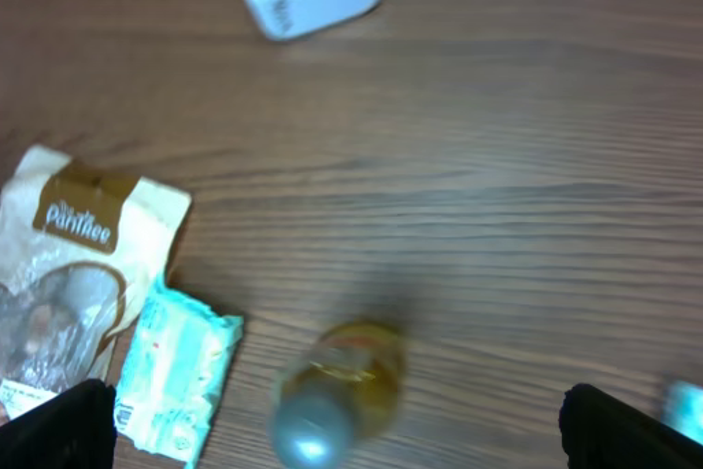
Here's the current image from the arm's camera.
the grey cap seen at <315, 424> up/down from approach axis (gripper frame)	Down 4.6 cm
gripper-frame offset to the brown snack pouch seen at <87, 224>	Left 20.2 cm, down 5.6 cm, forward 23.9 cm
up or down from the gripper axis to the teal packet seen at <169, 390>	Down
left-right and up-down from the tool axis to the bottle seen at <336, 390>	Left 0.5 cm, down 4.5 cm
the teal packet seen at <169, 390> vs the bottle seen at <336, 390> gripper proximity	The bottle
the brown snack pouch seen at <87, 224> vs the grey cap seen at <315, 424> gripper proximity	The grey cap
